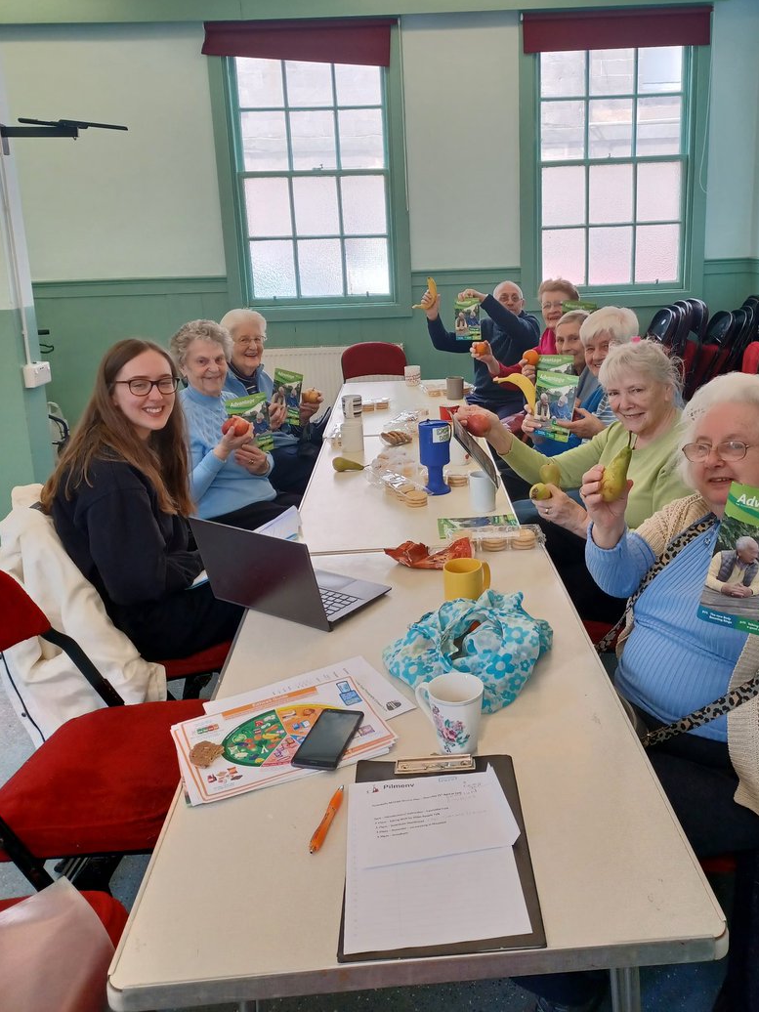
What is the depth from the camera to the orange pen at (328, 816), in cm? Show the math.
Opposite edges: (342, 786), (311, 854)
Physical span across the view ≈ 10.1 cm
Span in the image = √((342 - 311)² + (854 - 786)²) = 75 px
Focal length ≈ 780 px
Distance = focal length × physical span / span in the image = 780 × 10.1 / 75 = 105.0 cm
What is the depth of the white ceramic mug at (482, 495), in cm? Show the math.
Opposite edges: (479, 470), (479, 515)
Physical span across the view ≈ 13.8 cm
Span in the image = 515 - 470 = 45 px
Distance = focal length × physical span / span in the image = 780 × 13.8 / 45 = 239.2 cm
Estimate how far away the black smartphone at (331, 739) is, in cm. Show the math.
Opposite edges: (345, 709), (311, 769)
Physical span across the view ≈ 11.0 cm
Span in the image = √((345 - 311)² + (769 - 709)²) = 69 px
Distance = focal length × physical span / span in the image = 780 × 11.0 / 69 = 124.3 cm
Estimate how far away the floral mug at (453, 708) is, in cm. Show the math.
Opposite edges: (453, 671), (453, 754)
Physical span across the view ≈ 12.8 cm
Span in the image = 754 - 671 = 83 px
Distance = focal length × physical span / span in the image = 780 × 12.8 / 83 = 120.3 cm
